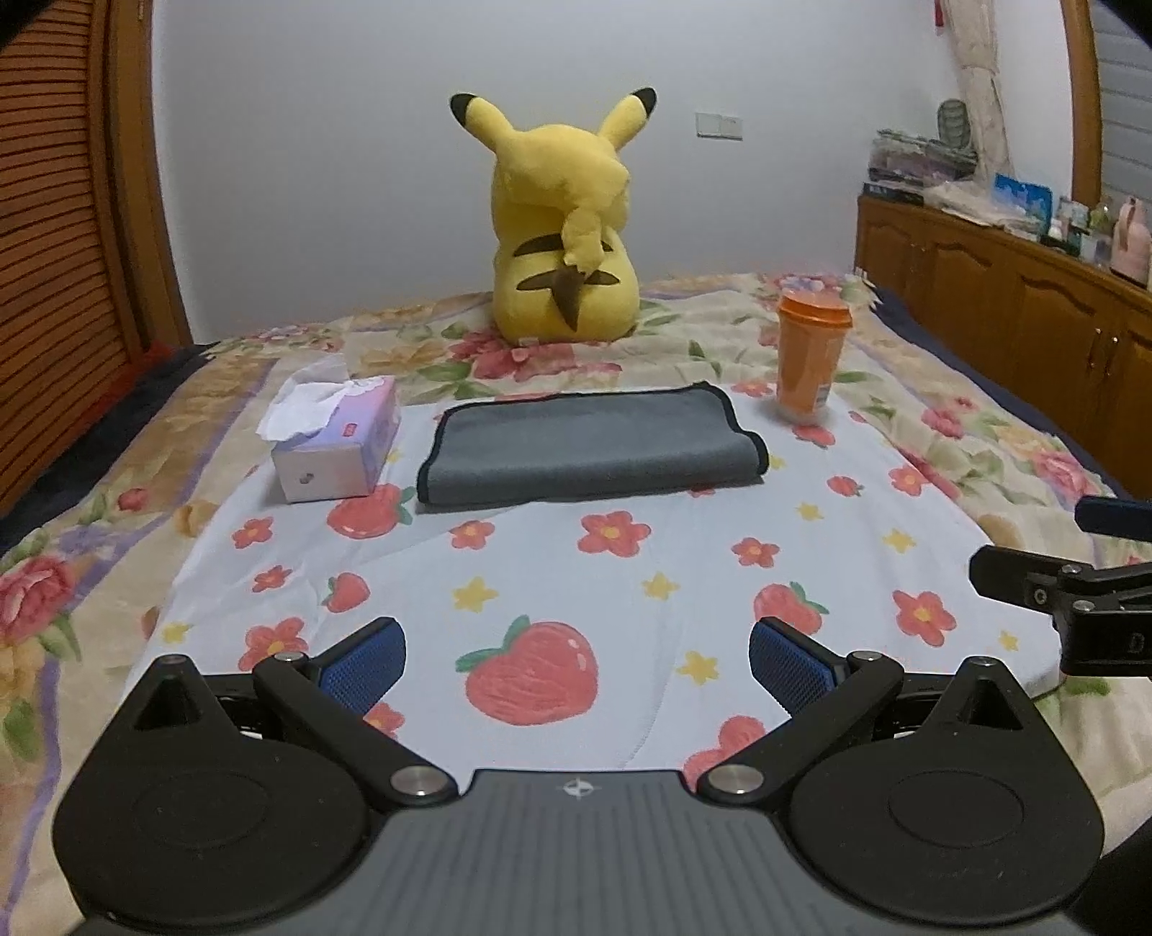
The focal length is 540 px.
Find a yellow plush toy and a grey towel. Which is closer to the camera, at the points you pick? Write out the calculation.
Yellow plush toy: at (566, 277), depth ≈ 73.0 cm
Grey towel: at (566, 446), depth ≈ 48.9 cm
Depths: 48.9 < 73.0
Closer: grey towel
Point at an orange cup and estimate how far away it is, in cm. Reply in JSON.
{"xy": [813, 320], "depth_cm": 48.2}
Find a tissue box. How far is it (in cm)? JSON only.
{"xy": [333, 463], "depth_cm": 43.7}
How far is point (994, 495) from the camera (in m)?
0.45
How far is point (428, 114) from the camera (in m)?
1.35
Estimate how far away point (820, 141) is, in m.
1.51
